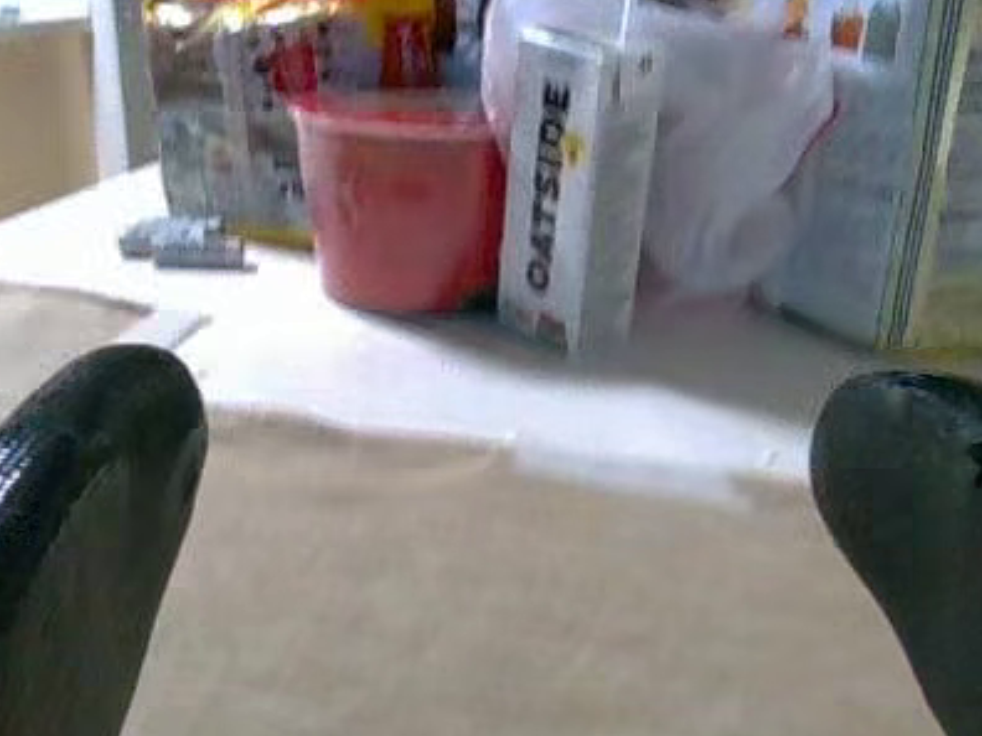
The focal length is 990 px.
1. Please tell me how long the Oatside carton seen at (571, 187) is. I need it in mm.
117
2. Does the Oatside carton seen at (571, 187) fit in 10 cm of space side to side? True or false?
true
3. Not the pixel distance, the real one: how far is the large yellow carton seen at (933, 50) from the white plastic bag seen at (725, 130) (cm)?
7
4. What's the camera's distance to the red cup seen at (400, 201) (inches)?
16
